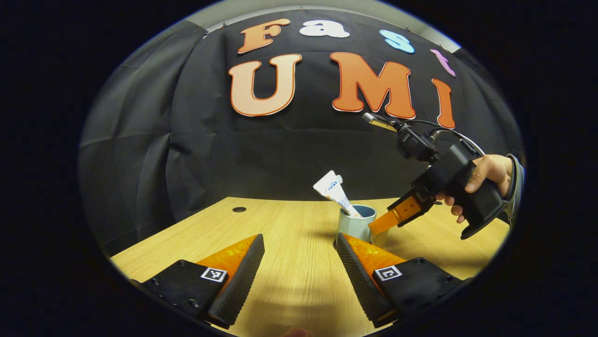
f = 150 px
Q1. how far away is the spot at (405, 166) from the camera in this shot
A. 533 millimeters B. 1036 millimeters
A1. A. 533 millimeters

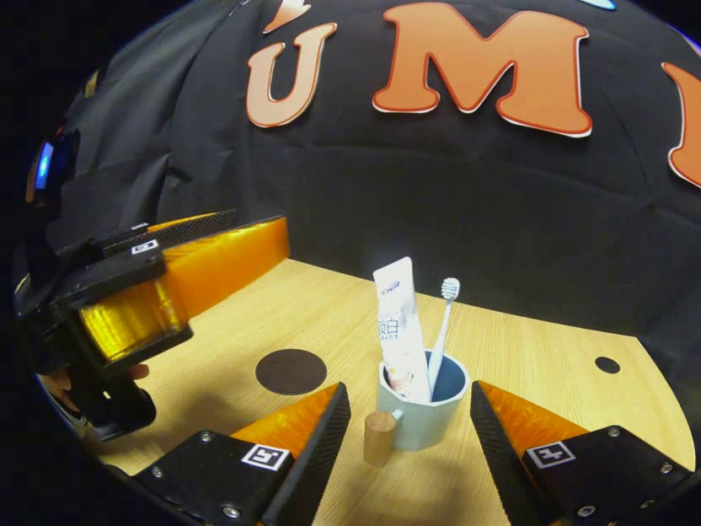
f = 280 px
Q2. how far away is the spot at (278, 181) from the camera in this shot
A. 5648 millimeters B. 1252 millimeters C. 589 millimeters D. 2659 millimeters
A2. C. 589 millimeters

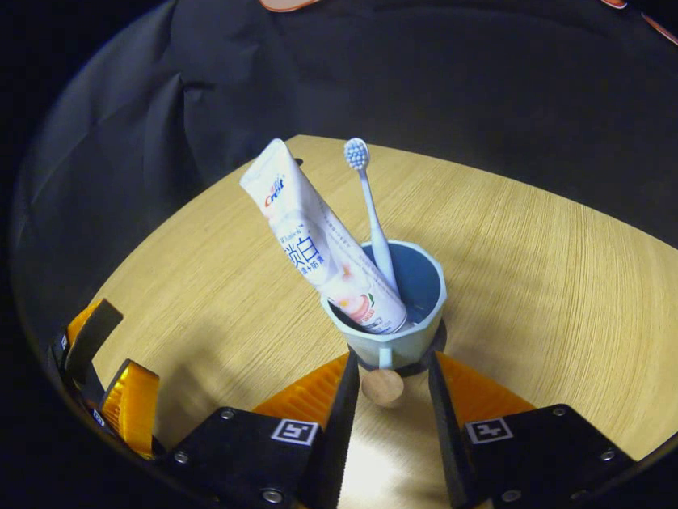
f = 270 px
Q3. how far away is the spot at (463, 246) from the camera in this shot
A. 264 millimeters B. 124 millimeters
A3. A. 264 millimeters

